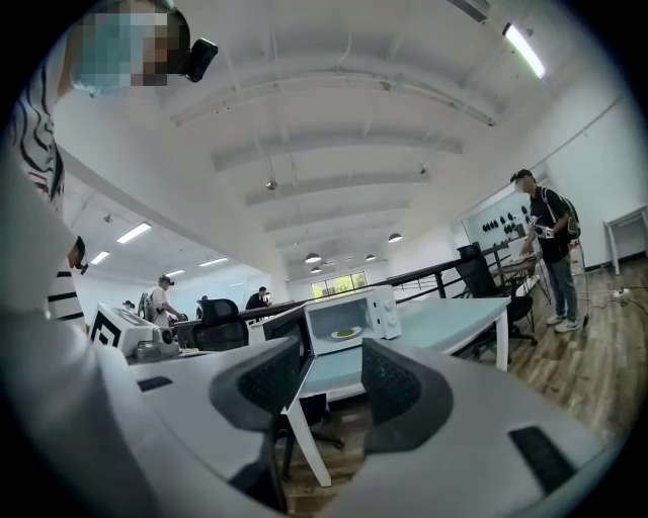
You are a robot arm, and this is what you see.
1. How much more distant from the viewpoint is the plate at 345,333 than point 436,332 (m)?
~0.17 m.
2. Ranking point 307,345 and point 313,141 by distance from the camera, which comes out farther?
Point 313,141.
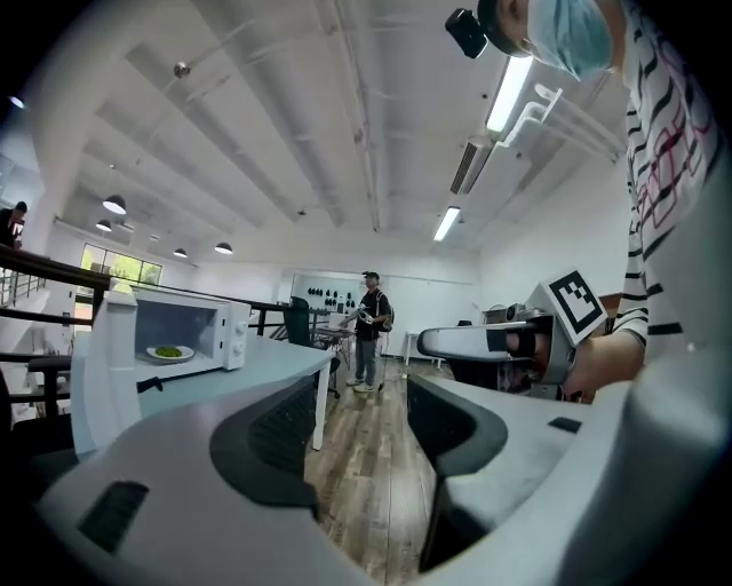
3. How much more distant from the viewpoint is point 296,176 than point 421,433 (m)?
~3.09 m.
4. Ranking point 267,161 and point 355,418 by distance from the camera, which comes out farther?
Point 267,161.
